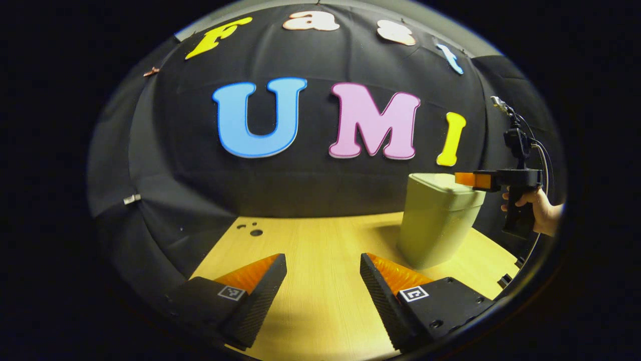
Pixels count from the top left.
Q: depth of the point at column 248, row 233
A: around 22.8 inches
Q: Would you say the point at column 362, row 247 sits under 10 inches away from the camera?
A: no
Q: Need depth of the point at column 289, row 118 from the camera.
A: around 19.3 inches
